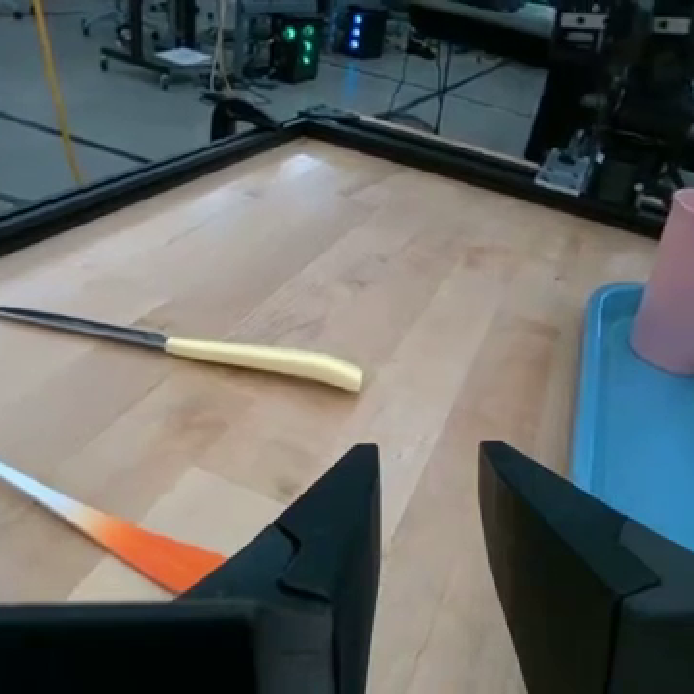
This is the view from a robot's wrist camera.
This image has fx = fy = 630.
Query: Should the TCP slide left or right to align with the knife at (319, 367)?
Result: left
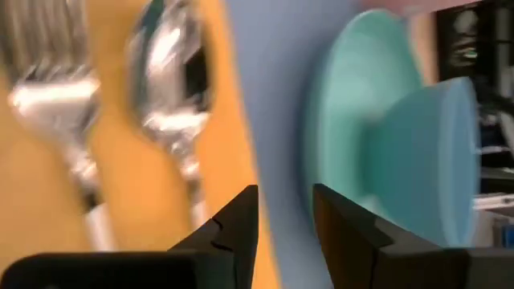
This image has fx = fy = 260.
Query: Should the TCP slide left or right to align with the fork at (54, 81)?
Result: left
